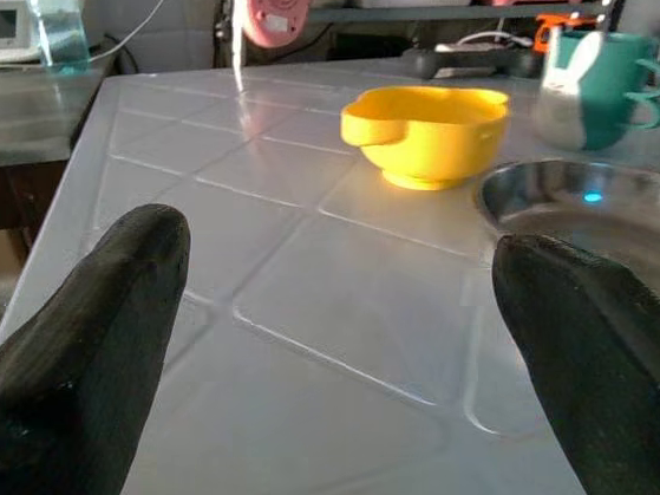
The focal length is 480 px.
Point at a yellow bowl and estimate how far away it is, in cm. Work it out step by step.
Position in the image: (430, 137)
Opposite edges: (342, 134), (500, 141)
Size in the image = sqrt((500 - 342)^2 + (141 - 134)^2) = 158 px
Physical size ≈ 10.5 cm
Depth = focal length * physical size / size in the image = 480 * 10.5 / 158 = 31.9 cm
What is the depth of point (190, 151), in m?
0.416
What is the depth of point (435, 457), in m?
0.155
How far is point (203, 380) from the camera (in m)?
0.183
